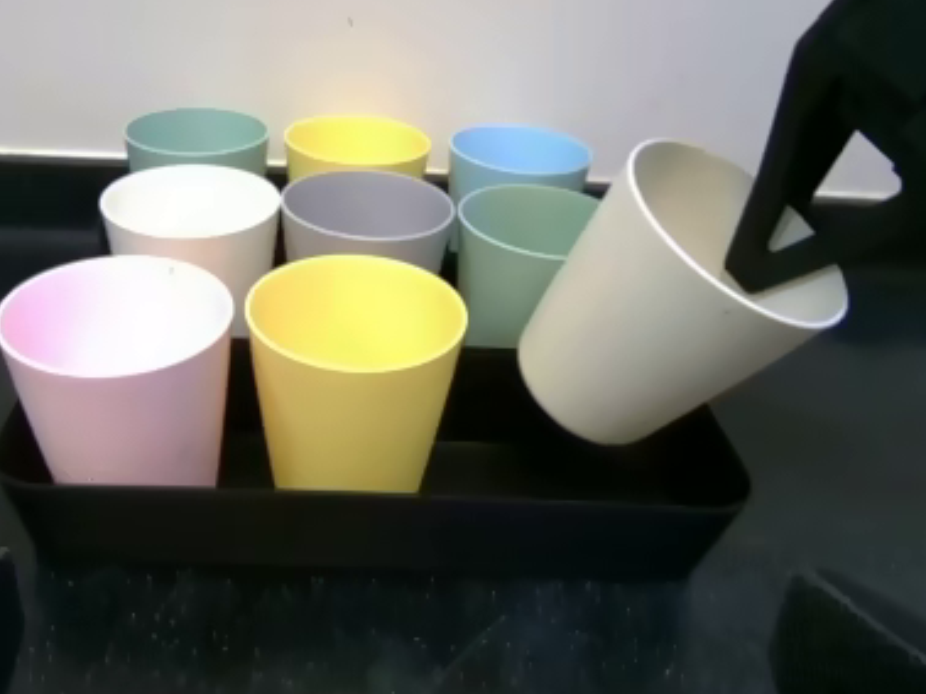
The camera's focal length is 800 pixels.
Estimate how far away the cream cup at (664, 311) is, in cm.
26.2
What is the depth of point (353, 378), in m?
0.249
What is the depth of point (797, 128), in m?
0.222
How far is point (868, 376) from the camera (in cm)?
43.2
